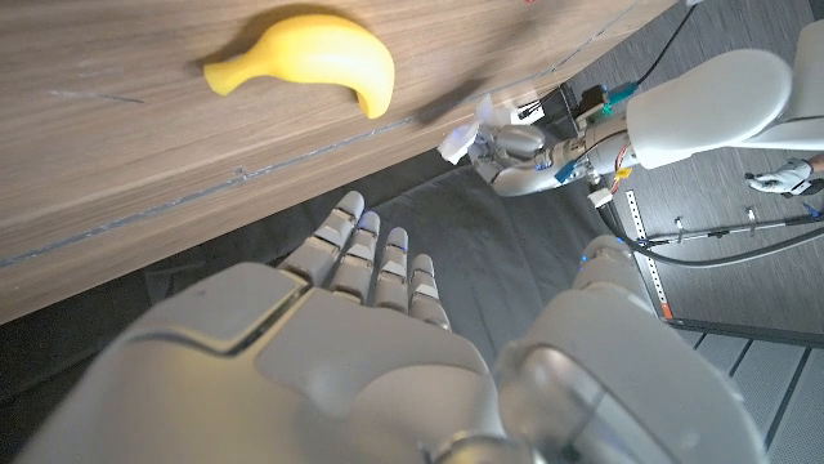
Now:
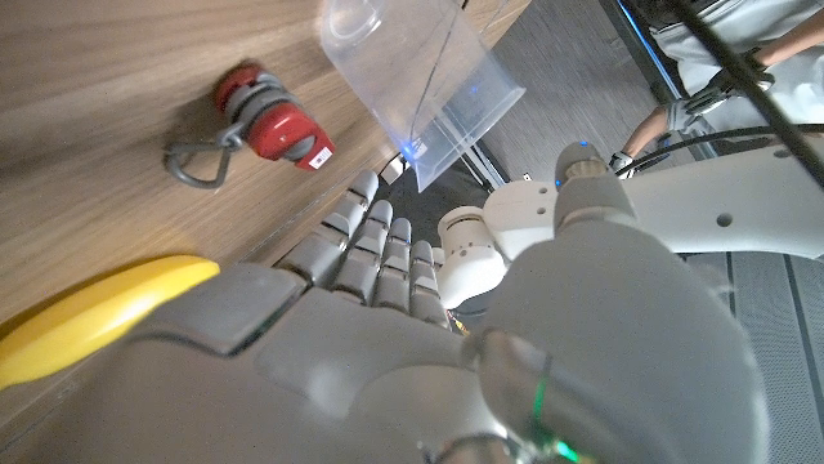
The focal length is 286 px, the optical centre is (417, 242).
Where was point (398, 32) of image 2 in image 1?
out of view
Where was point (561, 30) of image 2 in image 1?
[741, 29]
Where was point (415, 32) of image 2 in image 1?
out of view
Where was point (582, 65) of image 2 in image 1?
hidden
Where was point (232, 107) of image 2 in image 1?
out of view
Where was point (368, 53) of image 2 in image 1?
out of view
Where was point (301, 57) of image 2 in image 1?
out of view
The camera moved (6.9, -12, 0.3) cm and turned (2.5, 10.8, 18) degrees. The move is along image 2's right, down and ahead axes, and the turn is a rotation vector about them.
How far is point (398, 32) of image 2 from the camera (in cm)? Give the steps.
Same point in image 1: out of view, so can't triangulate
Estimated depth ≈ 14.1 cm
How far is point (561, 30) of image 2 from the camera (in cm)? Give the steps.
Same point in image 1: (741, 29)
Lens distortion: small, but non-square pixels can throw off triangulation
Estimated depth ≈ 148.8 cm
